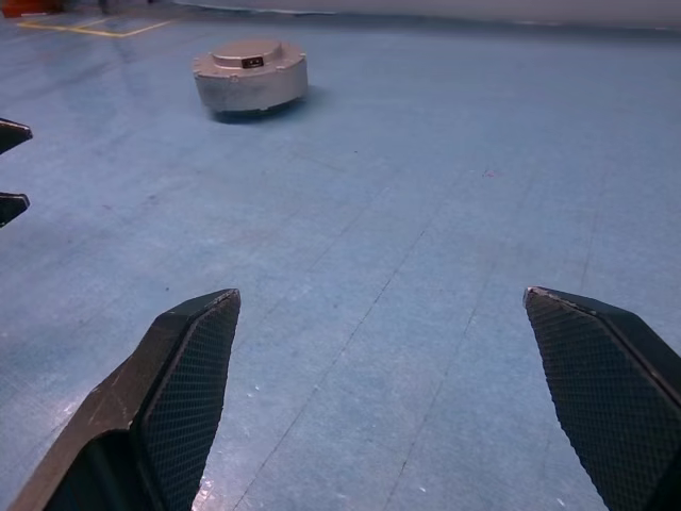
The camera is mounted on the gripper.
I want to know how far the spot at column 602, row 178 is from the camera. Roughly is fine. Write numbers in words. twenty-eight centimetres
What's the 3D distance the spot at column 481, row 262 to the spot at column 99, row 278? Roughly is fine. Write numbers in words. twenty-two centimetres
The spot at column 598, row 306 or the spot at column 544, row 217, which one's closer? the spot at column 598, row 306
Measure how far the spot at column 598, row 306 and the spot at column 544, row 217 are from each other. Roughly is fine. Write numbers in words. nineteen centimetres
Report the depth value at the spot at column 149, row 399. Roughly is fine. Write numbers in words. six centimetres
